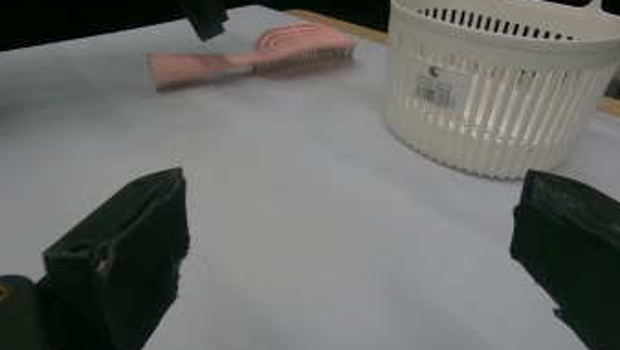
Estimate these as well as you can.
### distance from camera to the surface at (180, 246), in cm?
8.5 centimetres

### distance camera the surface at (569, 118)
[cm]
25.4 centimetres

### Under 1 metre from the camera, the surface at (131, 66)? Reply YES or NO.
YES

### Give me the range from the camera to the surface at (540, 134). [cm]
25.7 centimetres

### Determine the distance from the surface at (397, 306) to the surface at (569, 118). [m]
0.170 metres

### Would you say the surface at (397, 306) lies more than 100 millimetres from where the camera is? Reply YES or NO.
YES

